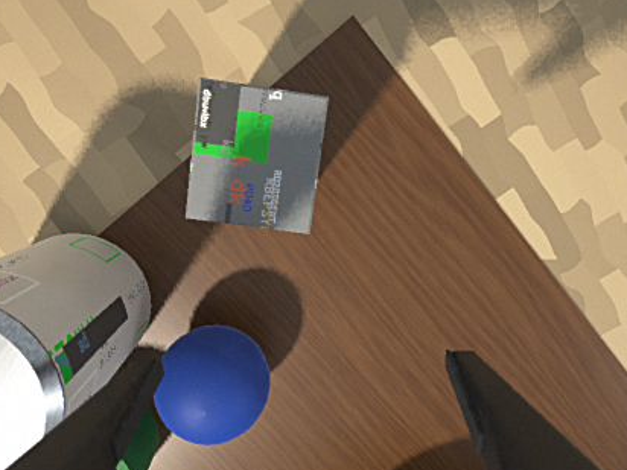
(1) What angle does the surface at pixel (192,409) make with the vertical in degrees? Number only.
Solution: 80
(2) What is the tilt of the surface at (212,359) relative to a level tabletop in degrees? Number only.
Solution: 49
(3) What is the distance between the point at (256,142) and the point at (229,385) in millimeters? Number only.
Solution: 120
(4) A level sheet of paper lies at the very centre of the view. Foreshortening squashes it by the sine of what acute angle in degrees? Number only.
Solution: 79
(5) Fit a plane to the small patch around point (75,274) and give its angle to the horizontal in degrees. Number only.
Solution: 90
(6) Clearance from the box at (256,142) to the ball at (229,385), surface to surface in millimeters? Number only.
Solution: 66
